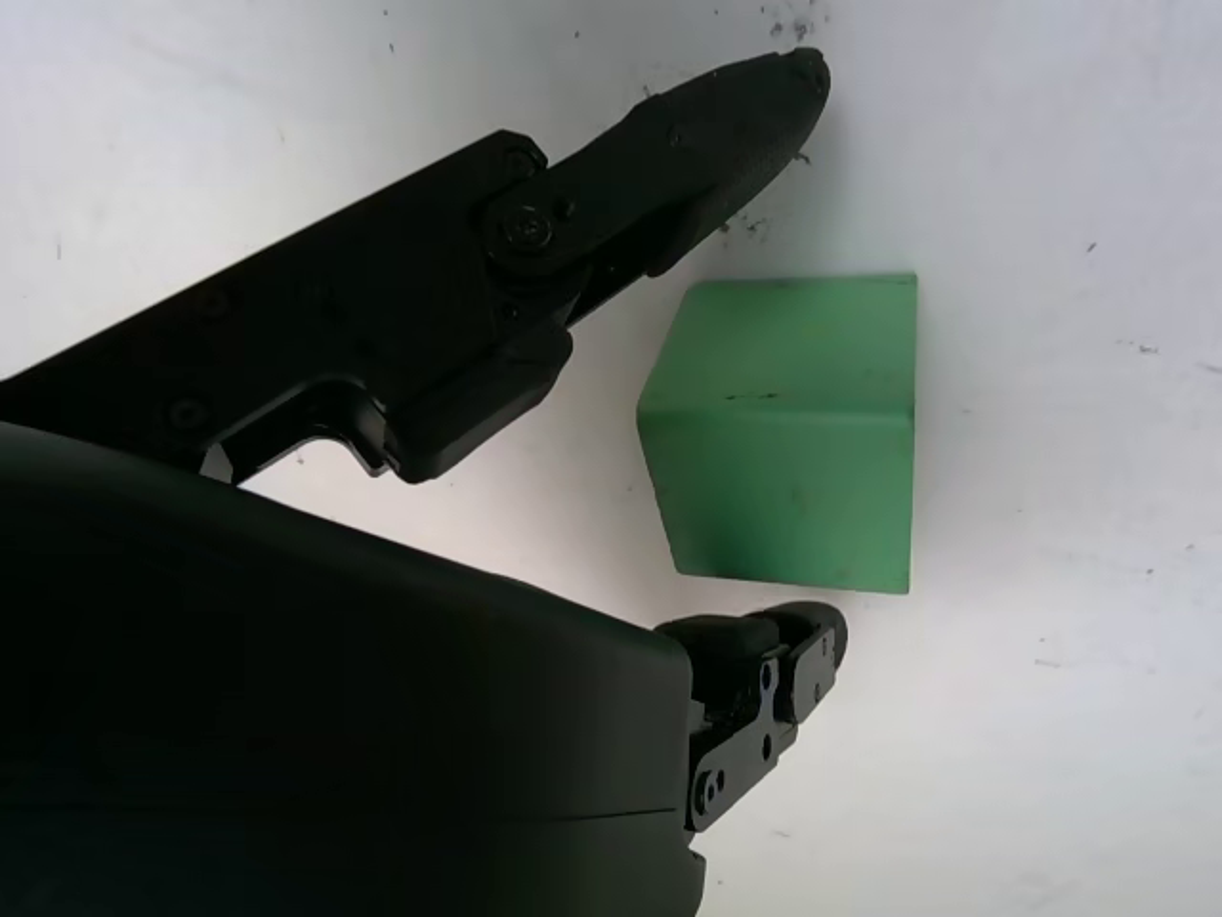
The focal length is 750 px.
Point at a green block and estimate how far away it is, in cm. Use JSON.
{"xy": [791, 428], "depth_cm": 13.4}
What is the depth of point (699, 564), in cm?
15.9
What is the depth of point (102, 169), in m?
0.205
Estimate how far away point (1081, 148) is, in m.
0.130
